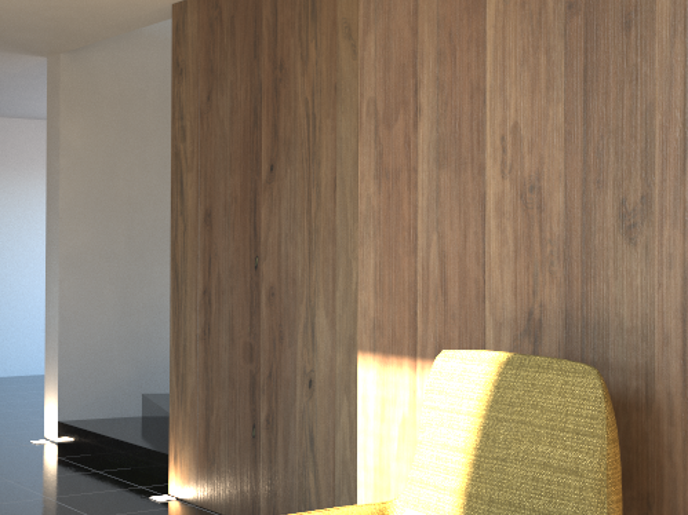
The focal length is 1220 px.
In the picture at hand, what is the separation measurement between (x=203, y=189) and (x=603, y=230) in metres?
3.49

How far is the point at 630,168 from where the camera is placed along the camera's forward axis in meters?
3.10

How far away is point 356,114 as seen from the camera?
531 cm

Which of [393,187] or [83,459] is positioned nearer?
[393,187]

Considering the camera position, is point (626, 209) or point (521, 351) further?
point (521, 351)

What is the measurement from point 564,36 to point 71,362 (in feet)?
19.1

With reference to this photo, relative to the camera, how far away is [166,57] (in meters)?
8.64

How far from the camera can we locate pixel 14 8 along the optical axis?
6.72 meters

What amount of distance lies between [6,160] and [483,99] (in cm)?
978

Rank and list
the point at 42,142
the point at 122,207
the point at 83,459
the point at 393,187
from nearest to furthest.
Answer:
the point at 393,187 → the point at 83,459 → the point at 122,207 → the point at 42,142

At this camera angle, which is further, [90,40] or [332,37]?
[90,40]

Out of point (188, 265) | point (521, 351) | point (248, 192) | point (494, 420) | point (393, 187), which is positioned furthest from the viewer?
point (188, 265)

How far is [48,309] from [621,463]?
6.00m

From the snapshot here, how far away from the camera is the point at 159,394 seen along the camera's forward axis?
28.2 ft

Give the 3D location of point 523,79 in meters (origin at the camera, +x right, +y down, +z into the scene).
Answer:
(0.49, -0.49, 3.39)

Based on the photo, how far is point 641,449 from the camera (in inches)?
121

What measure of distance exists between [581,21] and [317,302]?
2568 millimetres

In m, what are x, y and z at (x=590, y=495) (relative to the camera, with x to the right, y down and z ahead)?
(0.56, 0.54, 2.84)

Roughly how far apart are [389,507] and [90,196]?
5544 millimetres

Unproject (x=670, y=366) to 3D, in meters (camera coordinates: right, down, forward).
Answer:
(0.78, 0.26, 3.00)

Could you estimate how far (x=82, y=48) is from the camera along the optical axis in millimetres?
8384

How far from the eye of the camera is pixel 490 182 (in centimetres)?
349

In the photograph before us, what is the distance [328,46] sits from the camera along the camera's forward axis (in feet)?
17.9
